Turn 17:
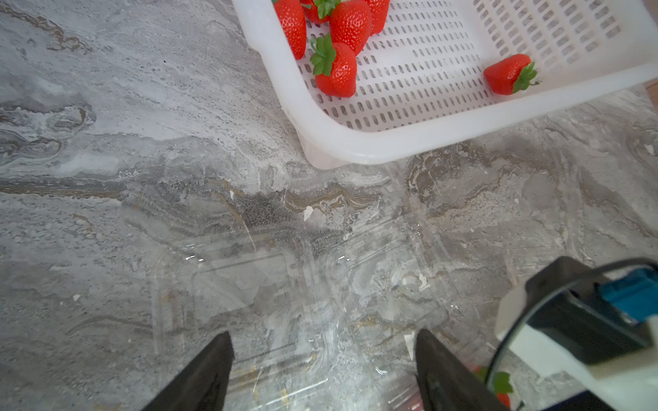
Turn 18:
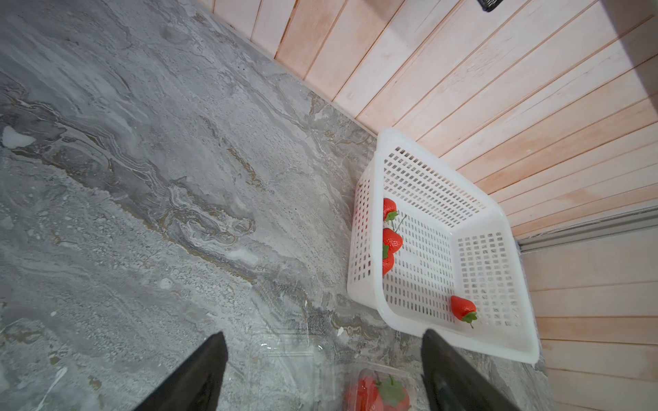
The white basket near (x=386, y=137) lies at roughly 32cm from the camera.
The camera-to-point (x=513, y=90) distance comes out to 42cm.
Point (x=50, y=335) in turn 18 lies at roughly 18cm from the camera.
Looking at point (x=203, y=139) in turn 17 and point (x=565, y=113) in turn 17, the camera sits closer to point (x=203, y=139) in turn 17.
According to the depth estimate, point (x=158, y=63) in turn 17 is 19cm from the camera.
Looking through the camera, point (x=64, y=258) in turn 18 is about 20cm away.
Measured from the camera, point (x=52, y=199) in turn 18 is 21cm away.
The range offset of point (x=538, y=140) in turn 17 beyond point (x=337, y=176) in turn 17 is 8cm.
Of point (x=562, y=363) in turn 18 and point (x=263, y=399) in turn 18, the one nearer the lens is point (x=263, y=399) in turn 18.
